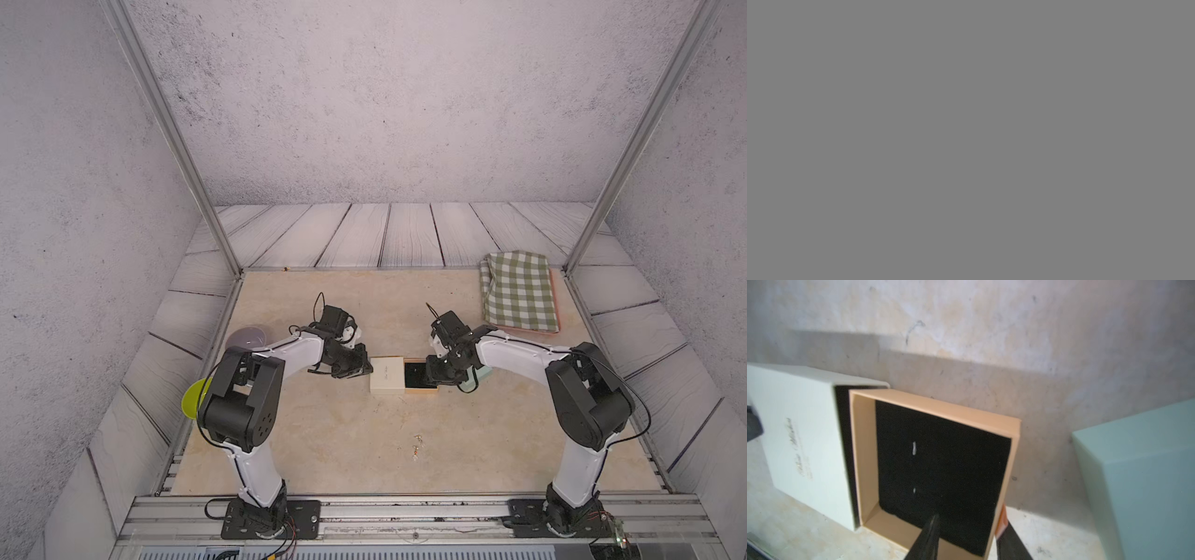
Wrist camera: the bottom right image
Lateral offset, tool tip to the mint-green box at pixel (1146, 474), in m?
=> right: 0.054 metres
